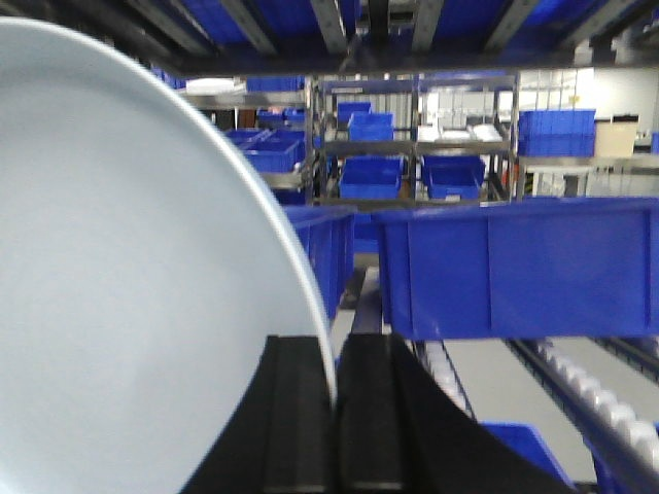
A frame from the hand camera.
### What is the true 3D distance from the point at 186,344 to the point at 598,251? (Unit: m) Answer in JSON.
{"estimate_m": 0.609}

### I'm trying to figure out how much farther back the point at 427,66 is than the point at 192,440. Any idea? (Unit: m) Answer in JSON.
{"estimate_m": 1.009}

### Say which is more distant from the camera: the point at 263,388 or the point at 212,230. Answer in JSON.
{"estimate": "point at 212,230"}

### Could you estimate how far the point at 186,344 is from the camera? (Unit: m) Answer in JSON.
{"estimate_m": 0.145}

